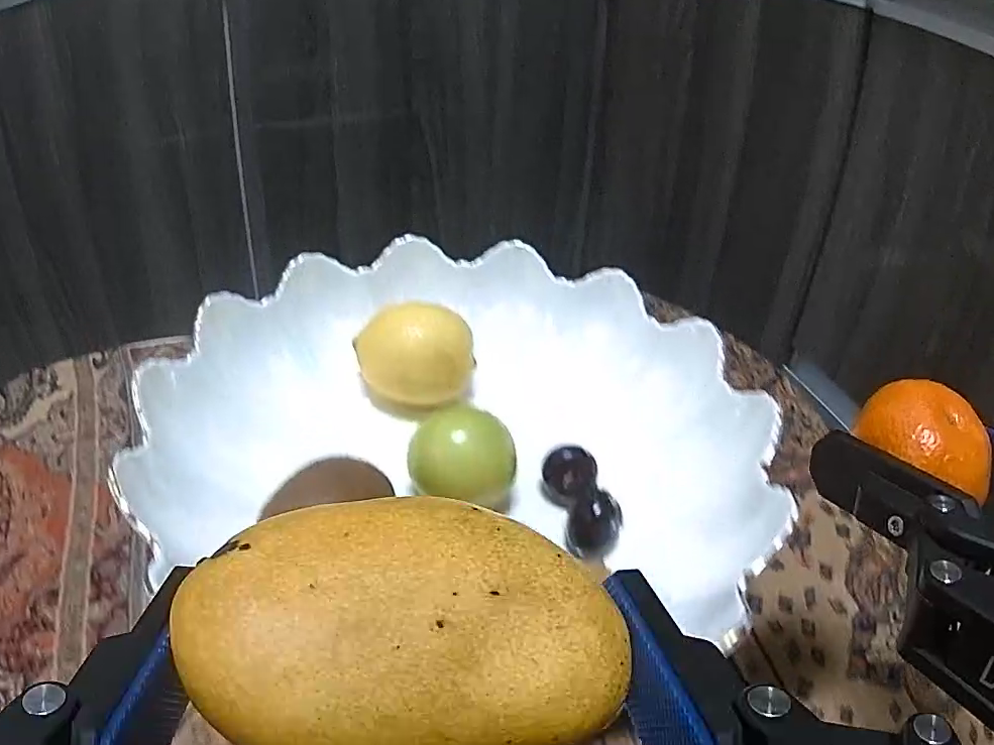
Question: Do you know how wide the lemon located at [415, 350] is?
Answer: 5.9 cm

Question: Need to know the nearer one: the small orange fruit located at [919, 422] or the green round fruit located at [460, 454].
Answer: the small orange fruit

